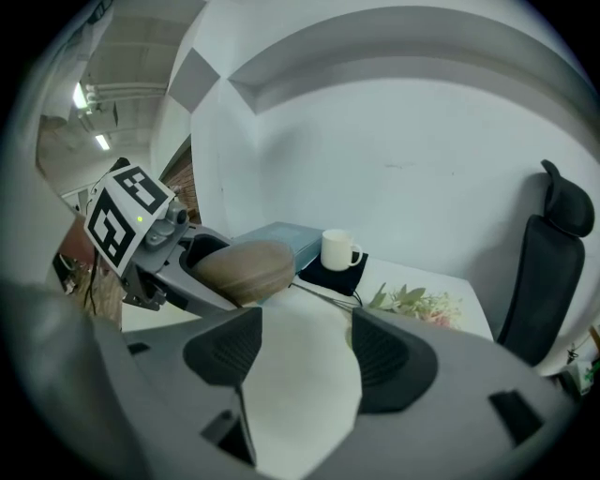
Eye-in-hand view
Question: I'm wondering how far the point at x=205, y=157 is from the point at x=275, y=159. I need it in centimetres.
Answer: 34.5 centimetres

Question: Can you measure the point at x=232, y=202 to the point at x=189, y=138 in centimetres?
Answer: 88.6 centimetres

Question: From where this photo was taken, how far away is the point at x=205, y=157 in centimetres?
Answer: 54.0 centimetres

